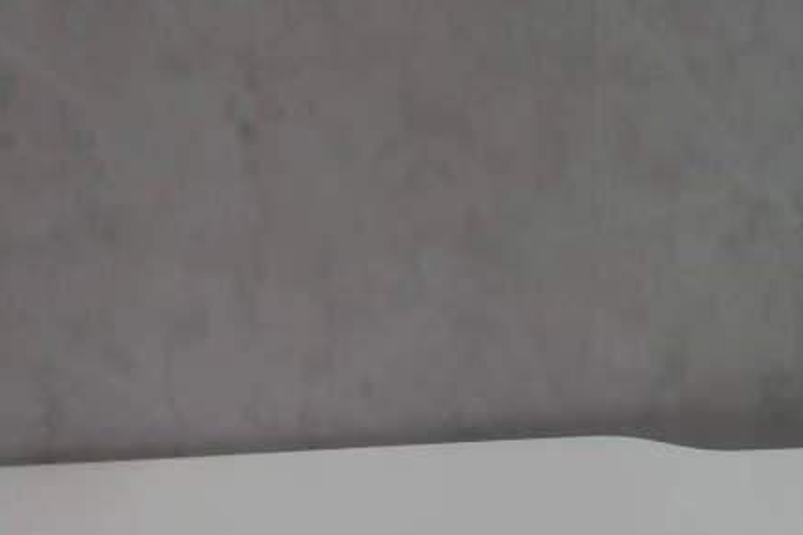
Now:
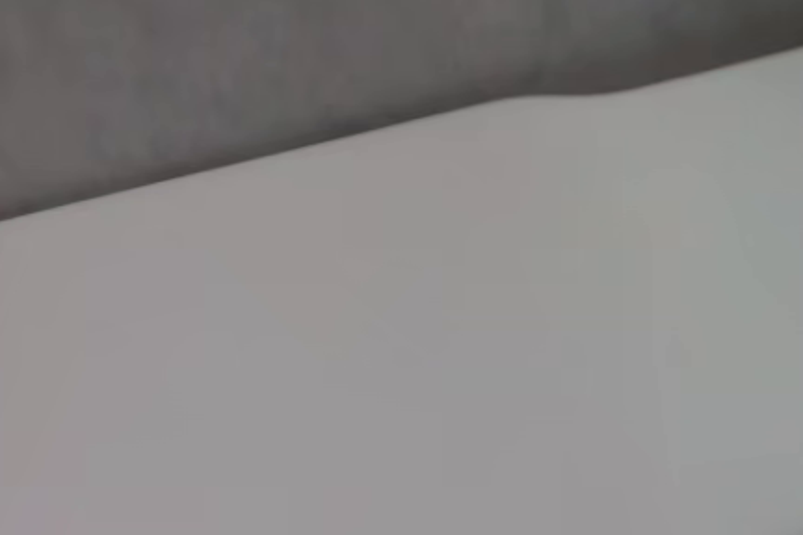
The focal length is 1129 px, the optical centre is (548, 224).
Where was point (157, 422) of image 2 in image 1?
out of view
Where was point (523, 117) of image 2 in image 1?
[631, 452]
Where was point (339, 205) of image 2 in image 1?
[453, 500]
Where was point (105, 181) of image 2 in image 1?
[251, 439]
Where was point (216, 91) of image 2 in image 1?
[367, 378]
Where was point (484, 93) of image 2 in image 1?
[598, 423]
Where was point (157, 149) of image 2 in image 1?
[303, 419]
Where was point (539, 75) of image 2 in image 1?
[651, 416]
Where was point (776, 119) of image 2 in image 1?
out of view
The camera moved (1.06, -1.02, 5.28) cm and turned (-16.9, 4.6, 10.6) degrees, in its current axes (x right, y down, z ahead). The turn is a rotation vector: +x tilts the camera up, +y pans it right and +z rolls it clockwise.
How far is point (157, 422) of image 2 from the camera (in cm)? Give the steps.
Same point in image 1: out of view, so can't triangulate
Estimated depth ~ 36.6 cm
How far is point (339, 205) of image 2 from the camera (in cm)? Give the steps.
Same point in image 1: (453, 500)
Lens distortion: small
With the camera's turn undone = (453, 500) rotated by (16.9, -4.6, -10.6) degrees = (386, 185)
Shift in x = 386 - 339 = 47 px
Pixels from centre = 386 - 548 = -162 px
Depth = (focal length * move right - pixels from centre * move ahead) / shift = (1129 * 1.06 - (-162) * 5.28) / 47 = (1196.74 - (-855.36)) / 47 = 2052.1 / 47 = 43.7 cm
